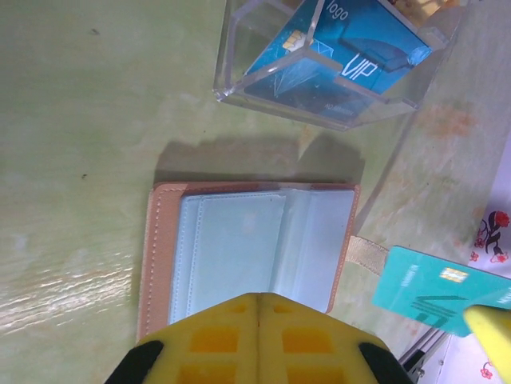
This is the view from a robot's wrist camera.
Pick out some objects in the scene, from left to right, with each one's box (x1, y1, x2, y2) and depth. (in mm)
1. pink card wallet: [137, 182, 359, 338], 142 mm
2. clear plastic box: [213, 0, 465, 130], 137 mm
3. blue VIP card: [245, 0, 431, 121], 142 mm
4. blue VIP card: [372, 246, 511, 337], 159 mm

